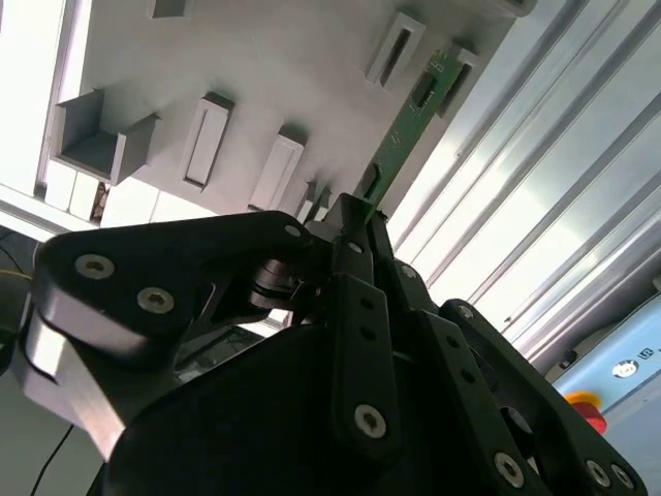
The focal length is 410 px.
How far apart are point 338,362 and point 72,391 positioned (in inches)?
1.80

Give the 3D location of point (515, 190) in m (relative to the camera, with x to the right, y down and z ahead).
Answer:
(0.124, -0.036, 0.269)

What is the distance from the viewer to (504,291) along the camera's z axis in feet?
1.02

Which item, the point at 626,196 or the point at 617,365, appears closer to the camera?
the point at 626,196

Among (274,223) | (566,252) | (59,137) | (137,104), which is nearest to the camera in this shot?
(274,223)

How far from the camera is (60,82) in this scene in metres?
0.25

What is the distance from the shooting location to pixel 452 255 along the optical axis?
0.30 meters

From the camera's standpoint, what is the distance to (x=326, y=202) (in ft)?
0.85

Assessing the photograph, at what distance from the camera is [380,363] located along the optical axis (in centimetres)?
7.6

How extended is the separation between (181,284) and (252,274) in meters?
0.03

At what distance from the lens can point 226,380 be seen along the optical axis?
6.7 cm

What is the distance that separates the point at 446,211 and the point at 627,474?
211mm

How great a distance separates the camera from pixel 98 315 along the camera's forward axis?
0.212ft

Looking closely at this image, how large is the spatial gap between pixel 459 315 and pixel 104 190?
26.8 centimetres

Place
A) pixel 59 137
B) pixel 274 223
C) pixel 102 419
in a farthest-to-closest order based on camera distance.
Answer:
1. pixel 59 137
2. pixel 274 223
3. pixel 102 419

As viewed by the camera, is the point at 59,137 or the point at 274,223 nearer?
the point at 274,223

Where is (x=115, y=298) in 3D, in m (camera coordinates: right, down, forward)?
(-0.036, 0.009, 0.068)

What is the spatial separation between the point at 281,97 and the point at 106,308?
0.20 meters

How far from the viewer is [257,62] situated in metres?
0.23

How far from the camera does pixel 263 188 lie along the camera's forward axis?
25.8cm

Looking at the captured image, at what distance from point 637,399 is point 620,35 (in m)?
0.27

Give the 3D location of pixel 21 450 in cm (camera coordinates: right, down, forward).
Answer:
(-109.5, 72.7, 144.0)

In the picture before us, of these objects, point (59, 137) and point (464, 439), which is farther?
point (59, 137)
